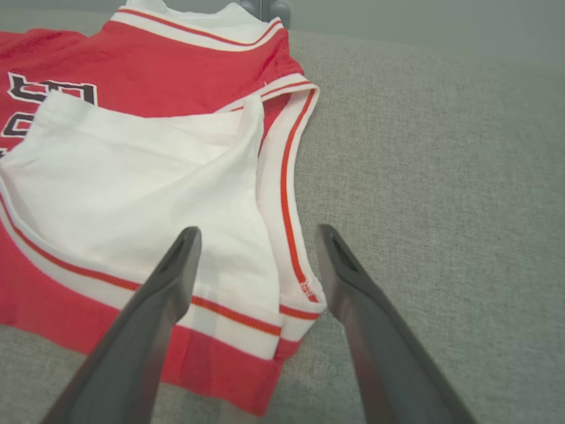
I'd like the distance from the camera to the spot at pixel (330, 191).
Its depth is about 17.3 centimetres.
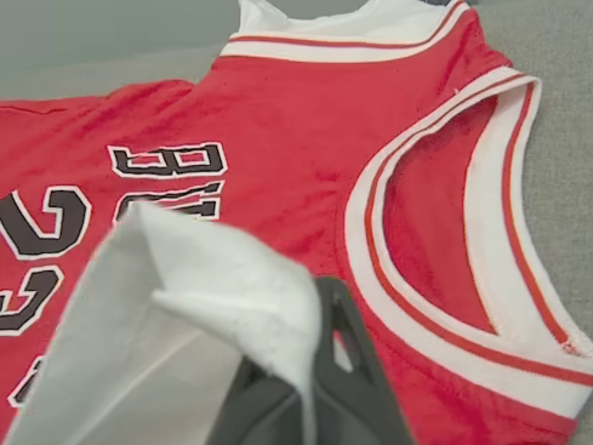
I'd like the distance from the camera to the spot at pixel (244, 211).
Its depth is about 27.3 centimetres.
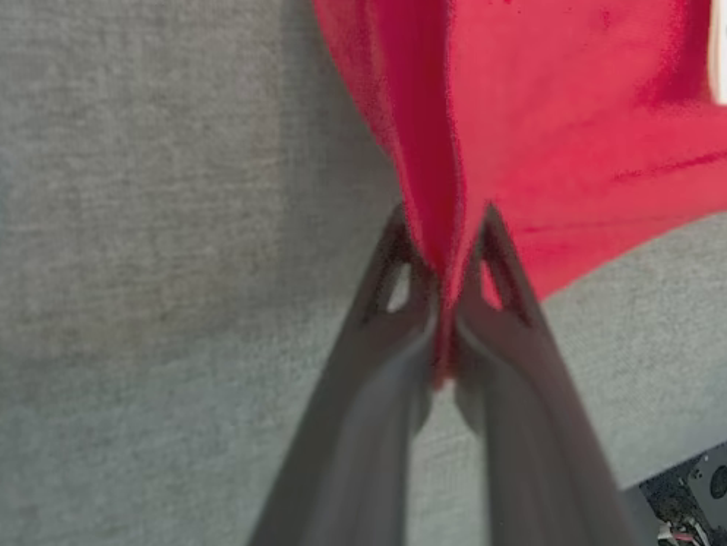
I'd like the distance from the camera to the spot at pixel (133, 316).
Its depth is about 10.6 centimetres.
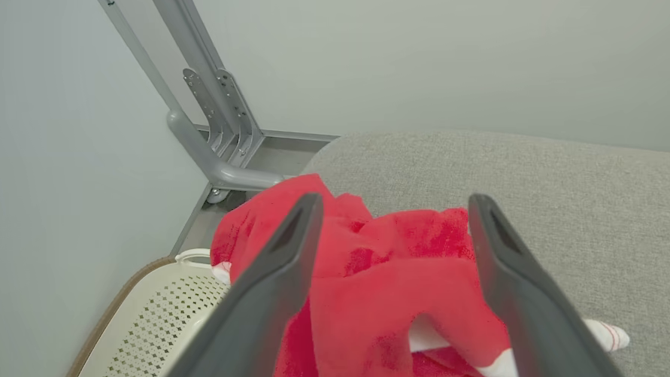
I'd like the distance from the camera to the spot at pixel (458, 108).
Its depth is about 60.4 centimetres.
